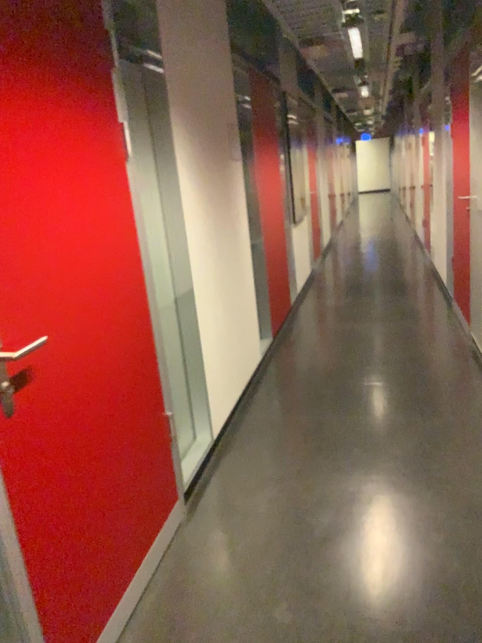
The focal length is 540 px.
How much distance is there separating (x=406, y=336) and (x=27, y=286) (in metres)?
3.48

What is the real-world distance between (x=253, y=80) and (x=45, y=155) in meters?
2.95

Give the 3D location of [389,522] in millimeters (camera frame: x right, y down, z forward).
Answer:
(595, 829, 2156)

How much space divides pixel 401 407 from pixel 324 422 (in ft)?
1.55

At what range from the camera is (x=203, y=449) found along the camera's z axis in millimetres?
2705

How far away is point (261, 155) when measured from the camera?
434 cm

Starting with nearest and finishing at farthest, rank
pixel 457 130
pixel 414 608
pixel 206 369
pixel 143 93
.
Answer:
pixel 414 608, pixel 143 93, pixel 206 369, pixel 457 130

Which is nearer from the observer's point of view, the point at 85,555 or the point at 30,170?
the point at 30,170

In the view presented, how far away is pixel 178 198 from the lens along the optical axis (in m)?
2.52

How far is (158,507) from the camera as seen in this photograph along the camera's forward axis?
6.97 ft

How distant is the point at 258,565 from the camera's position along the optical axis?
2.00 meters

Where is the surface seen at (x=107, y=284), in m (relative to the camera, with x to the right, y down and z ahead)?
(-0.44, -0.10, 1.81)

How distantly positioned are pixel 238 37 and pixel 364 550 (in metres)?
3.29

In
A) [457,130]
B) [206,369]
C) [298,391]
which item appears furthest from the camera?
[457,130]

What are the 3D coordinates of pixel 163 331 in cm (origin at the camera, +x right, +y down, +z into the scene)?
(-36, 8, 256)

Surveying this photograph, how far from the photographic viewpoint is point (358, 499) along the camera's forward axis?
7.61ft

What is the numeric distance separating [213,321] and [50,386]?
1.55m

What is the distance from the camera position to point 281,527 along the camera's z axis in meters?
2.20

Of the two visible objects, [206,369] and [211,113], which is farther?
[211,113]

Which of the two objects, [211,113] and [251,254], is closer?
[211,113]

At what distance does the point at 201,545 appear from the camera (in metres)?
2.15

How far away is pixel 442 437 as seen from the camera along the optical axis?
274 centimetres

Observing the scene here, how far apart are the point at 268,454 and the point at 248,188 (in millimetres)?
2022
